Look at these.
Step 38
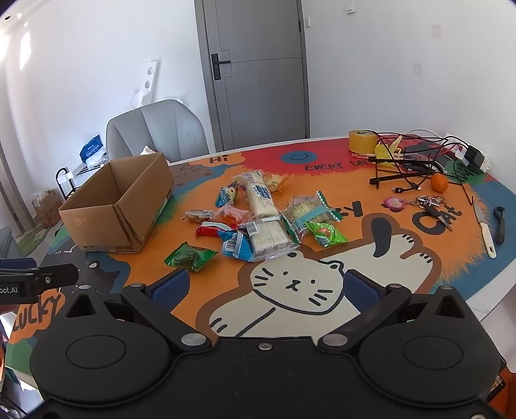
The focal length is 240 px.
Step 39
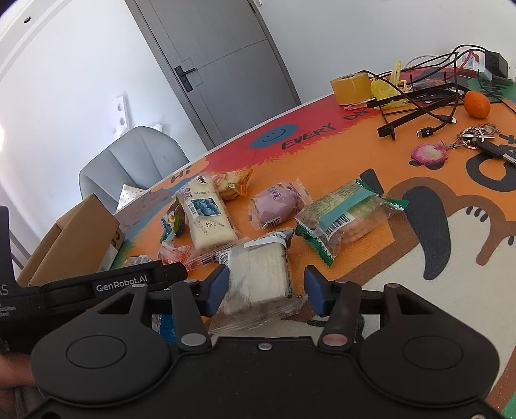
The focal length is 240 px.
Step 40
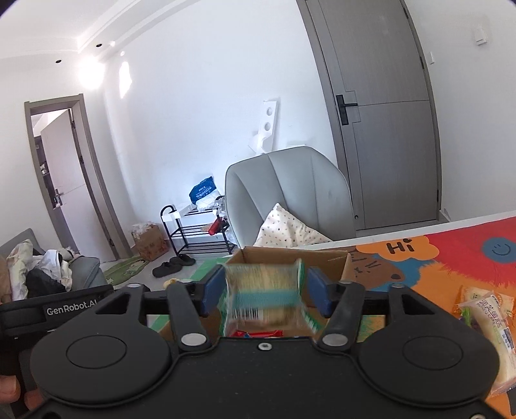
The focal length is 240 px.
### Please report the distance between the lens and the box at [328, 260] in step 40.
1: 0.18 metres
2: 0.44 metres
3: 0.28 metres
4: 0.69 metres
3

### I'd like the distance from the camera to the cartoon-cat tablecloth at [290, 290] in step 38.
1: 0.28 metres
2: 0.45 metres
1

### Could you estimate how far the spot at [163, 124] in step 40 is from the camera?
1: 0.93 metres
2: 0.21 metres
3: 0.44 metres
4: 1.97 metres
4

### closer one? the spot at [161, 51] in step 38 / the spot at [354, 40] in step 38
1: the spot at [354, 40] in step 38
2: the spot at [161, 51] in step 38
1

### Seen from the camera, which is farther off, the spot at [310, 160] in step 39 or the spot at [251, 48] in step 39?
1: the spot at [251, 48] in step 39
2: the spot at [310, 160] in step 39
1

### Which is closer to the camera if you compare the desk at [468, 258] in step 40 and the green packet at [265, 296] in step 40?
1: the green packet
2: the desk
1

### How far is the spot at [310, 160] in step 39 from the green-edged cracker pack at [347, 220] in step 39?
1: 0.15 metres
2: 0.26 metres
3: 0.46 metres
1

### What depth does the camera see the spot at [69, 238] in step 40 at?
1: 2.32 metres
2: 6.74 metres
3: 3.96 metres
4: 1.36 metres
1

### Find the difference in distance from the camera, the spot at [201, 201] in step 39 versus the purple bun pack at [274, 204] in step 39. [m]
0.04 metres.

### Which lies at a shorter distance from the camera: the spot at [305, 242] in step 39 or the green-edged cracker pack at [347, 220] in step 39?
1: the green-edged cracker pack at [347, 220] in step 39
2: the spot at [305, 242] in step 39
1

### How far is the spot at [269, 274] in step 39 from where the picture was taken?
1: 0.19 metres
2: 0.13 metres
2

